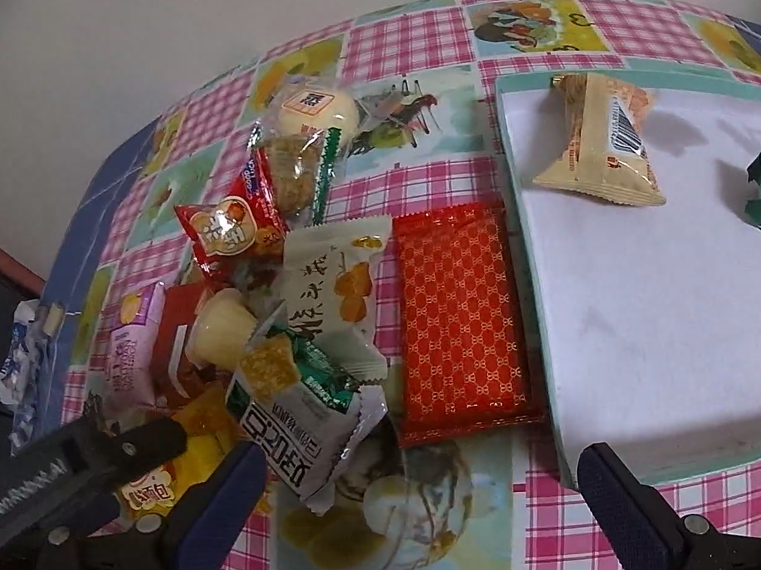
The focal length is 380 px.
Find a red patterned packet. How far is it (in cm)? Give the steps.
Position in the image: (465, 356)
Opposite edges: (403, 331), (519, 309)
Size in pixels = sqrt((519 - 403)^2 + (331 - 309)^2) = 118 px
Physical size: about 5.3 cm
Distance from the camera = focal length * physical size / size in pixels = 380 * 5.3 / 118 = 17.1 cm
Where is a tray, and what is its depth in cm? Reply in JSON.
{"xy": [695, 345], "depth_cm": 13.6}
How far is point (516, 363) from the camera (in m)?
0.149
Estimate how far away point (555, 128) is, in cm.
19.4
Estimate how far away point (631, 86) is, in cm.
15.1
